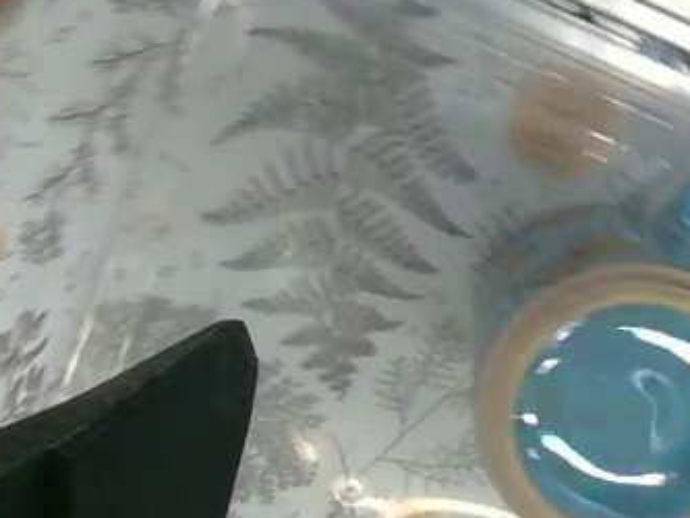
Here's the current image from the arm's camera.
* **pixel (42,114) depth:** 35.8 cm
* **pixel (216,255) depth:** 35.9 cm
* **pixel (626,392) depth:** 22.8 cm
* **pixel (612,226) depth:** 32.3 cm
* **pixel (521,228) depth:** 33.9 cm
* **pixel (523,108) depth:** 33.0 cm
